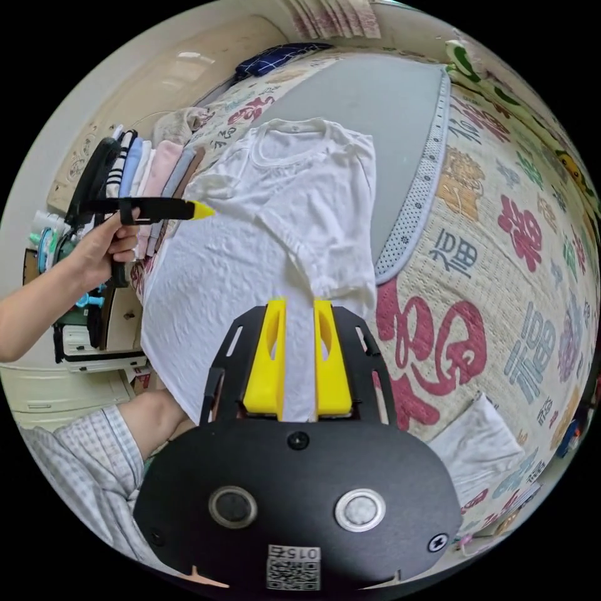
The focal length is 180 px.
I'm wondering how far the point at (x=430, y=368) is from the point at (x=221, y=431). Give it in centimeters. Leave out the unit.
29.0

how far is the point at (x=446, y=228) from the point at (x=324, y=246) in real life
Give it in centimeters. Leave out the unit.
21.8

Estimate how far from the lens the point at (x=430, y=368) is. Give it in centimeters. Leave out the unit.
21.5

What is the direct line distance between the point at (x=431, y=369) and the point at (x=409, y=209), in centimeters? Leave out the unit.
25.8

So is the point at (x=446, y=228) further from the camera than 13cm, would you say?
Yep.

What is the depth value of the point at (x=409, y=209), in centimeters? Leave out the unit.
23.0

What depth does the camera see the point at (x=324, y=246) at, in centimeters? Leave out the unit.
26.9

